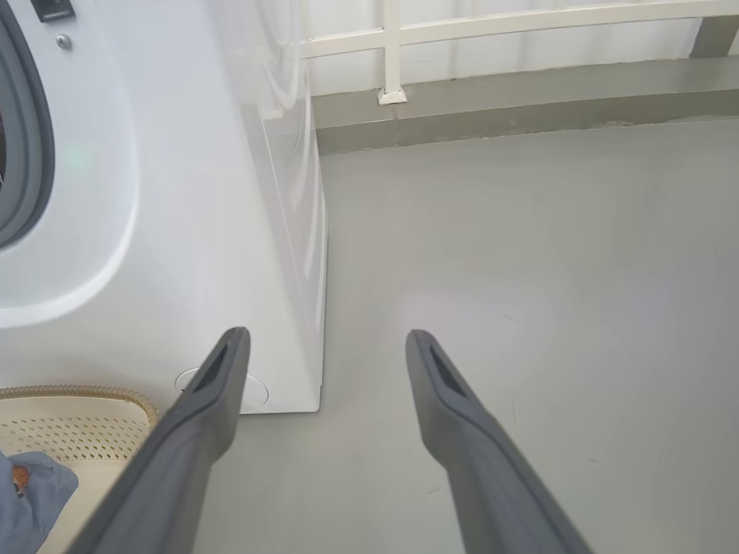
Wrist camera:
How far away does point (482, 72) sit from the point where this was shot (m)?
From the viewpoint of this photo, point (482, 72) is 1.055 m away.

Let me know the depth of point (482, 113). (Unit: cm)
Point (482, 113) appears at a camera distance of 91.2 cm.

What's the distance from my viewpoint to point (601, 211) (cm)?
Relative to the camera, point (601, 211) sits at a depth of 72.6 cm.

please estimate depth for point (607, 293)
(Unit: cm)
The camera sees point (607, 293) at a depth of 59.9 cm.

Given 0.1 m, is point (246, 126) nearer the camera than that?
no

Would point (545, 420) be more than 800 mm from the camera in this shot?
no

